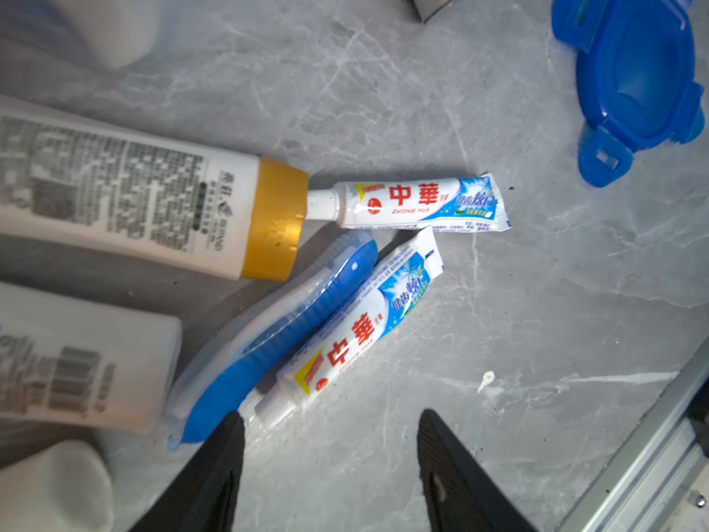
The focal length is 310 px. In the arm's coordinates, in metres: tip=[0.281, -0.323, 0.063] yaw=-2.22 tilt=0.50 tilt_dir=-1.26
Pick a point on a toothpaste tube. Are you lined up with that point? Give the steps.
Toothpaste tube: pixel (355, 335)
Spot straight below the gripper: (312, 384)
Error right in the image ≈ 0.019 m
Error up in the image ≈ 0.016 m
Image right, in the arm's axes = (cos(yaw), sin(yaw)) = (cos(-2.22), sin(-2.22)) = (-0.605, -0.797)
Image up, in the arm's axes = (-sin(yaw), cos(yaw)) = (0.797, -0.605)
Move = error right * image right + error up * image up = 0.019 * (-0.605, -0.797) + 0.016 * (0.797, -0.605) = (0.001, -0.025) m
New position = tip + move = (0.281, -0.323) + (0.001, -0.025) = (0.282, -0.348) m
Distance to move = sqrt(0.001^2 + (-0.025)^2) = 0.025 m
Lined up (within 0.02 m)? 0.025 >= 0.02, so no
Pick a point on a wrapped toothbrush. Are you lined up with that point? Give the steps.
Wrapped toothbrush: pixel (284, 335)
Spot straight below the gripper: (312, 384)
Error right in the image ≈ -0.010 m
Error up in the image ≈ 0.019 m
Image right, in the arm's axes = (cos(yaw), sin(yaw)) = (cos(-2.22), sin(-2.22)) = (-0.605, -0.797)
Image up, in the arm's axes = (-sin(yaw), cos(yaw)) = (0.797, -0.605)
Move = error right * image right + error up * image up = -0.010 * (-0.605, -0.797) + 0.019 * (0.797, -0.605) = (0.021, -0.004) m
New position = tip + move = (0.281, -0.323) + (0.021, -0.004) = (0.302, -0.327) m
Distance to move = sqrt(0.021^2 + (-0.004)^2) = 0.021 m
Lined up (within 0.02 m)? 0.021 >= 0.02, so no
